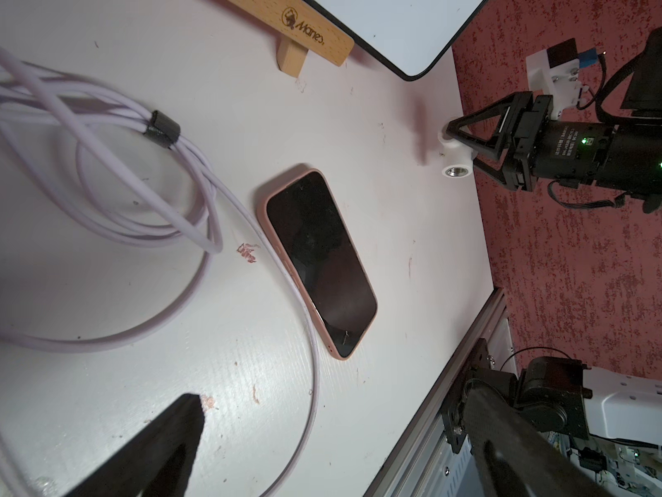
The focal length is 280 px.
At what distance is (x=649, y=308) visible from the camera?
0.51 meters

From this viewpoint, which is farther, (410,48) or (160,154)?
(410,48)

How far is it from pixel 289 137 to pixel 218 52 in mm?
72

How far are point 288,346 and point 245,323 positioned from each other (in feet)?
0.13

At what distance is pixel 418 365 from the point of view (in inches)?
13.84

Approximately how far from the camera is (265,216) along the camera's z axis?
7.98 inches

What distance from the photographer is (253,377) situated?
0.19 m

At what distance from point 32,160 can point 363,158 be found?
0.840 feet

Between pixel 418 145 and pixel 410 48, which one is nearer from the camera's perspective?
pixel 410 48

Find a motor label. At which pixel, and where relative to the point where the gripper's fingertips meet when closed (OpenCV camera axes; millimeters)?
[569, 145], offset (244, -148, 186)

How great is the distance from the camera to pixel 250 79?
21.3 cm

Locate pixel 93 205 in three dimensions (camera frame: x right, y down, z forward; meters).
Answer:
(-0.118, -0.020, 0.140)

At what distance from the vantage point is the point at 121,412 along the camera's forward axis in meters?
0.14

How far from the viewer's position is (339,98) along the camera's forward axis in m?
0.29

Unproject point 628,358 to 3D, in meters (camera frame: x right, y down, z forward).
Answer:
(0.593, 0.204, 0.544)

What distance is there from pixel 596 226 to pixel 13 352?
30.38 inches

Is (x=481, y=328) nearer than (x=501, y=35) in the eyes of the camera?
Yes

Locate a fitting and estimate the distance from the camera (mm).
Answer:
(454, 165), 385 mm

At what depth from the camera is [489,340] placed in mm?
552

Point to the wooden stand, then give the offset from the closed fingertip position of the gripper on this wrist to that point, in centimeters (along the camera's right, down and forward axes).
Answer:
[313, 37], offset (-1.3, -18.6, 9.5)
